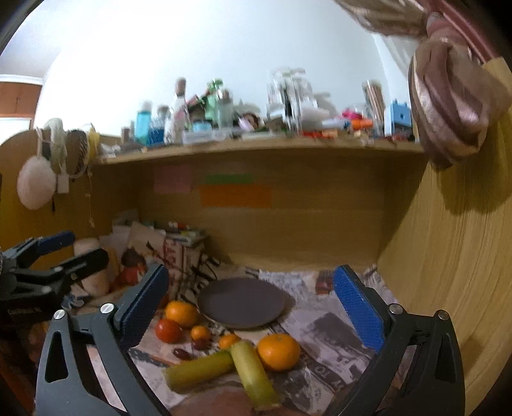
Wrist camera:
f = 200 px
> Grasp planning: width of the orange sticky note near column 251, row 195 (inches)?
Approx. 2.4 in.
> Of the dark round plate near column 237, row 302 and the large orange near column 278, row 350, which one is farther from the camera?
The dark round plate.
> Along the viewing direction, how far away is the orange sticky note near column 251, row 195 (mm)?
Approx. 520 mm.
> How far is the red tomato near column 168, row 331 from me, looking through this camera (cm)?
Approx. 26.4 cm.
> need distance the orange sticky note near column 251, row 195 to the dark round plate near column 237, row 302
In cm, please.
Approx. 27.1 cm.
